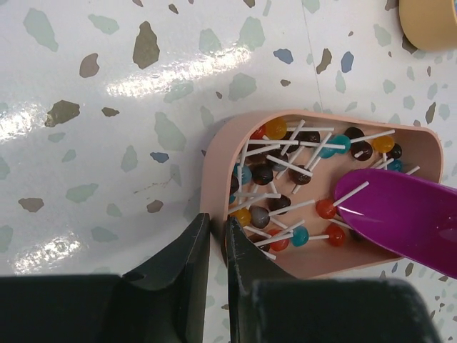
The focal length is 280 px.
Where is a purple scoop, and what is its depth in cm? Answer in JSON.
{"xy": [405, 214], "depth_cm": 20.1}
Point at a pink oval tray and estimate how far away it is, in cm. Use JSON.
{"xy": [316, 259], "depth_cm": 21.1}
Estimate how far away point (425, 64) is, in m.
0.245
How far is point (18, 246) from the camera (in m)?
0.152
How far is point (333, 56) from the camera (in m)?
0.207
